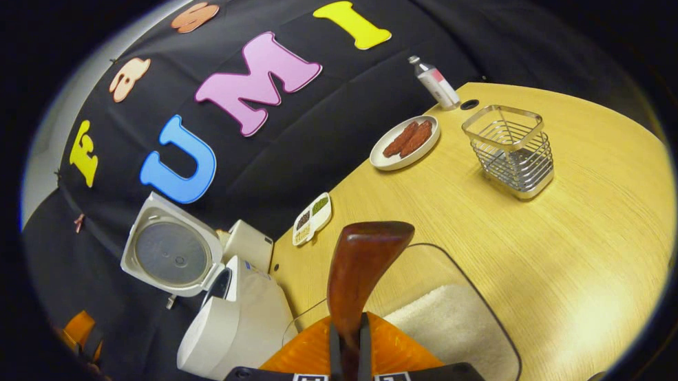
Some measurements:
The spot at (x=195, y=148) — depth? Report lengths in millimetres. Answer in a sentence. The distance between the lens and the spot at (x=195, y=148) is 640 mm.
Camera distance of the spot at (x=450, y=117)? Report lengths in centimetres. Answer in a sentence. The spot at (x=450, y=117) lies at roughly 47.5 cm from the camera.
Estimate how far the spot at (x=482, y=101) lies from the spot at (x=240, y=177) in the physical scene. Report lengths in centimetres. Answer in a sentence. The distance separating the spot at (x=240, y=177) and the spot at (x=482, y=101) is roughly 77.3 cm.
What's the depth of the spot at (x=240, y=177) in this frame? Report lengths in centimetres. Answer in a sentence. The spot at (x=240, y=177) is at a depth of 71.1 cm.
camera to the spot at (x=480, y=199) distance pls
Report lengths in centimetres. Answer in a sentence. Measured from the camera, the spot at (x=480, y=199) is 26.0 cm away.
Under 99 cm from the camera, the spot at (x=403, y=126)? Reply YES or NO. YES
